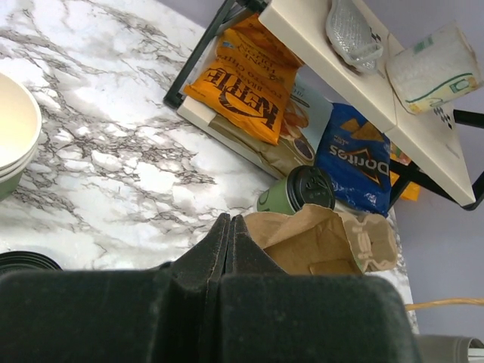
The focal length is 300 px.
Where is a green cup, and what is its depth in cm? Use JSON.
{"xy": [306, 184], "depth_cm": 43.3}
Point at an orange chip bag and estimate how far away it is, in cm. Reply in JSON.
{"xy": [247, 83], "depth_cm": 49.6}
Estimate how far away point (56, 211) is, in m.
0.335
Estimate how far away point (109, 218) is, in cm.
36.7
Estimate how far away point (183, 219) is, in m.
0.426
